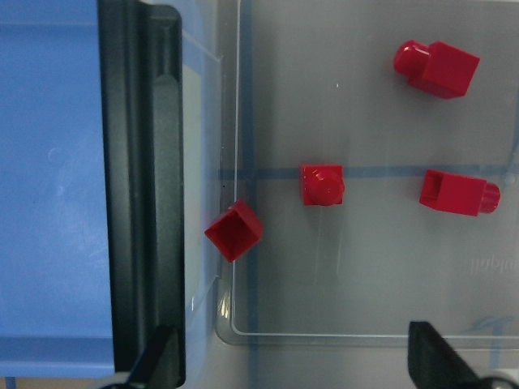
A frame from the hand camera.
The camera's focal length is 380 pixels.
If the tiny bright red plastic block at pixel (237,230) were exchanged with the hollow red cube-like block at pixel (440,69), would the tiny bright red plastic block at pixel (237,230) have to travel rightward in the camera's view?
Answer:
yes
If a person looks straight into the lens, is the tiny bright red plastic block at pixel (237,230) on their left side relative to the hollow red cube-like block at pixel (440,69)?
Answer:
no
